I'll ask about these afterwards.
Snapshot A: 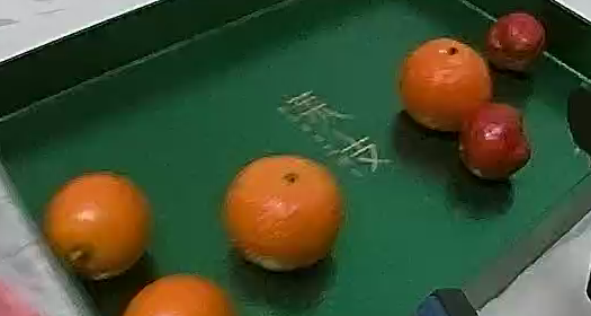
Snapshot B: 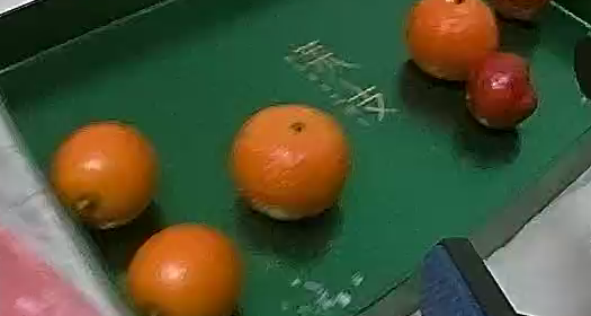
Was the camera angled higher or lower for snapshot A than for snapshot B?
higher

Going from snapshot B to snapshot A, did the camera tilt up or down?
up

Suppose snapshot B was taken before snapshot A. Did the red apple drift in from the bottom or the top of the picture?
the top

